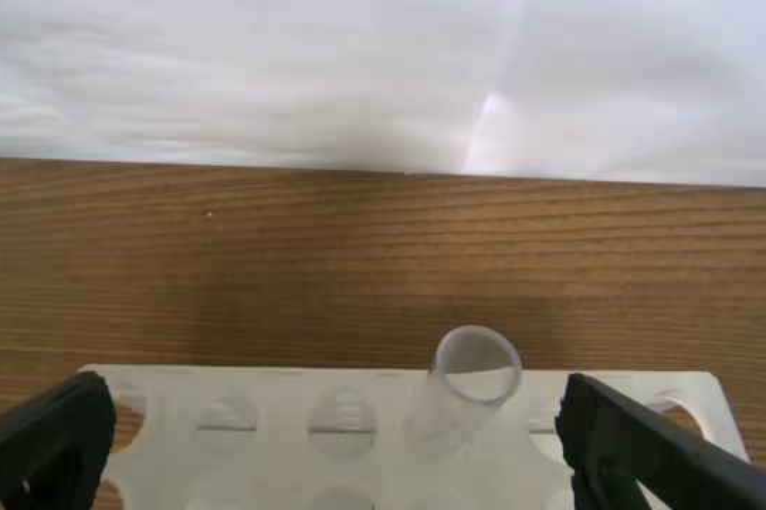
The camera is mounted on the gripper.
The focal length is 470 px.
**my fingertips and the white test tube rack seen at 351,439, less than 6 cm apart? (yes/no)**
yes

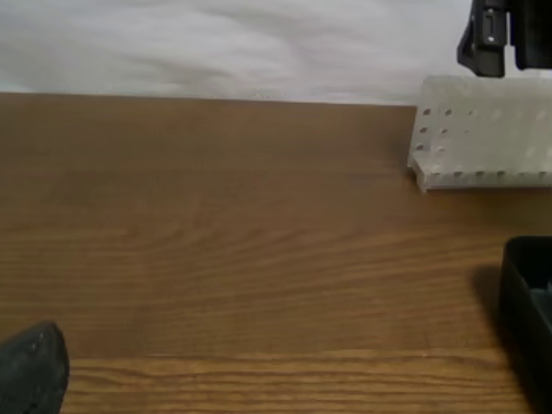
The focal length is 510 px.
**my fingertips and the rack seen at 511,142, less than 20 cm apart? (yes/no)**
no

